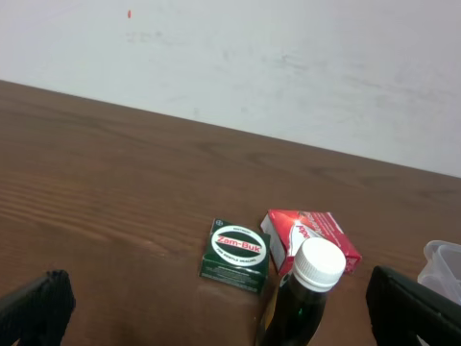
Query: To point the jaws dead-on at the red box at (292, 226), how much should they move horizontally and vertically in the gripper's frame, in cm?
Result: Move 8.6 centimetres right and 12.5 centimetres down.
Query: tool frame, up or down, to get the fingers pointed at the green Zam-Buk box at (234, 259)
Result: Move down.
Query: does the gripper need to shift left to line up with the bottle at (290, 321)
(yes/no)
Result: No
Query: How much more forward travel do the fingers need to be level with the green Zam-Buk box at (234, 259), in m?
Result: Approximately 0.157 metres.
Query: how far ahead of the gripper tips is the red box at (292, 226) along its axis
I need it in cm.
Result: About 20.5 centimetres, forward only.
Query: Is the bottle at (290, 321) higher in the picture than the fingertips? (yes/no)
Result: No.
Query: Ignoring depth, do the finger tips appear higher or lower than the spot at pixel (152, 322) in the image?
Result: In the image, the finger tips appear higher than the spot at pixel (152, 322).
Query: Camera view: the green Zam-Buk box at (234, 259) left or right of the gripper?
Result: right
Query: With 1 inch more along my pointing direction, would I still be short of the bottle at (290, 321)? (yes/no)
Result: Yes
